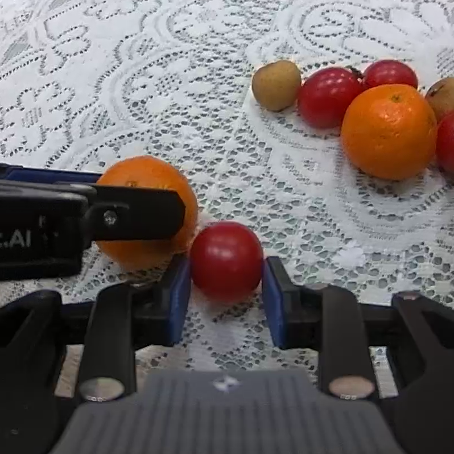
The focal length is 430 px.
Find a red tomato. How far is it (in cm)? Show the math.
Pixel: (226, 261)
Edge pixels: (227, 221), (227, 304)
Span in pixels = 304 − 221 = 83 px
Actual span ≈ 2.9 cm
Depth = focal length × actual span ÷ span in pixels = 430 × 2.9 ÷ 83 = 15.0 cm
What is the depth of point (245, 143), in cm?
22.4
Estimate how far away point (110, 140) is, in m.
0.240
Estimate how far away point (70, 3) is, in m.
0.352
